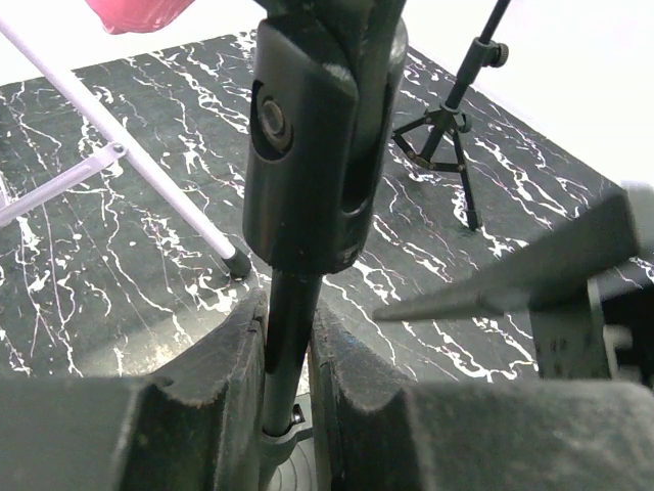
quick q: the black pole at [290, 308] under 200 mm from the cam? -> yep
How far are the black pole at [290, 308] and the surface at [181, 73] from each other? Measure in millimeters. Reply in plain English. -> Best guess: 554 mm.
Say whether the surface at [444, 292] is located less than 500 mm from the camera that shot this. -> yep
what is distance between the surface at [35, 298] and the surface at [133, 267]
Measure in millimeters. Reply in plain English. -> It's about 79 mm.
